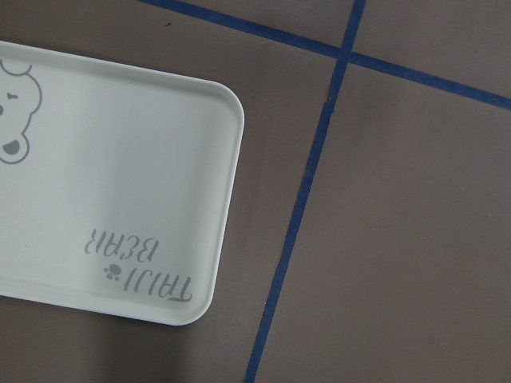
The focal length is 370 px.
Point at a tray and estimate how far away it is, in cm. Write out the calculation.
Position in the image: (120, 153)
Edge pixels: (81, 309), (125, 65)
Apparent span = √((125 - 81)² + (309 - 65)²) = 248 px
Physical span ≈ 22.7 cm
Distance from the camera = focal length × physical span / apparent span = 370 × 22.7 / 248 = 33.9 cm
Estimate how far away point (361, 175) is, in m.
0.34
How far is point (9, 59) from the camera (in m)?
0.33
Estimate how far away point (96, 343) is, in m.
0.35
